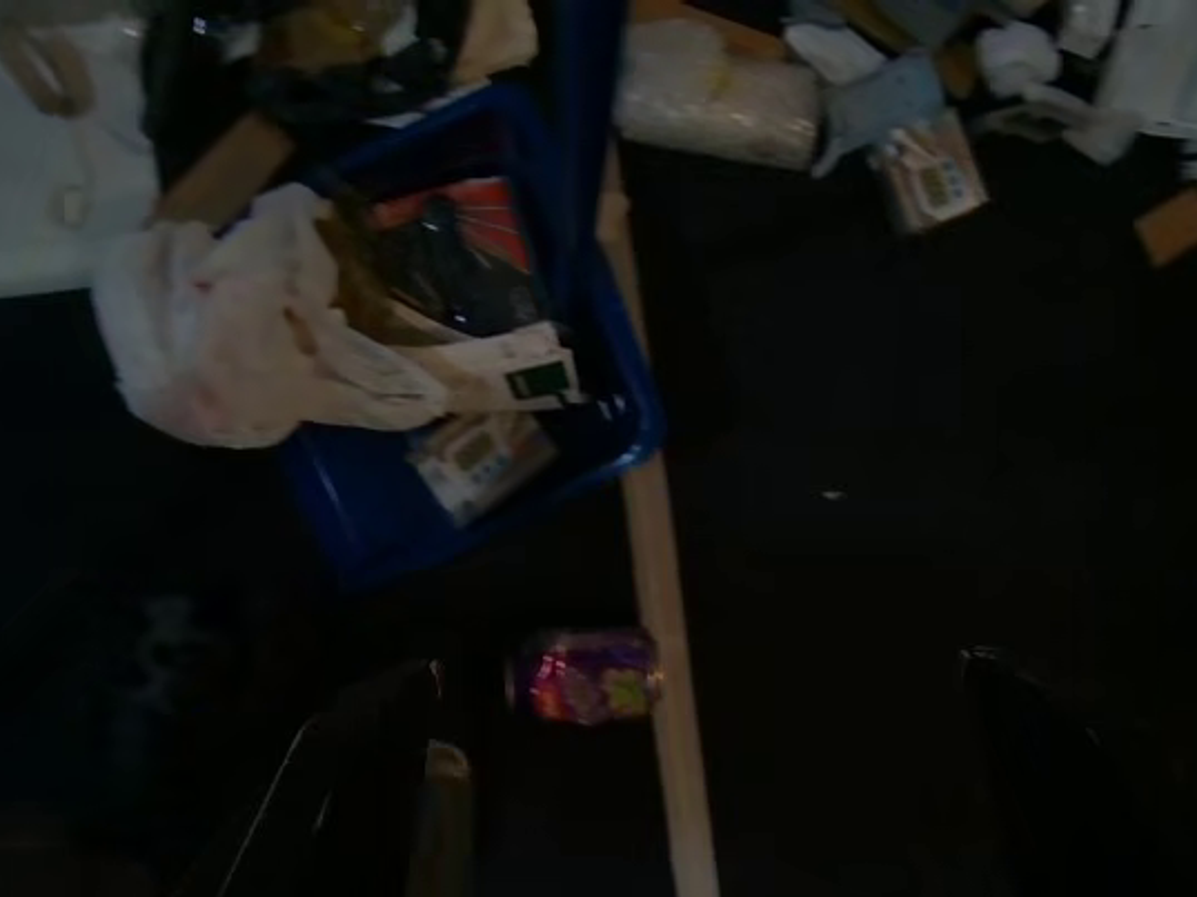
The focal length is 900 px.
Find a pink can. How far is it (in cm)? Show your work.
Pixel: (586, 671)
Endpoints: (506, 681), (655, 675)
Span in pixels = √((655 − 506)² + (681 − 675)²) = 149 px
True span ≈ 9.2 cm
Depth = focal length × true span / span in pixels = 900 × 9.2 / 149 = 55.6 cm
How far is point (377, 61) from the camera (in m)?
0.51
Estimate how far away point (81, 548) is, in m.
0.55
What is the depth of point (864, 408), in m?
0.58
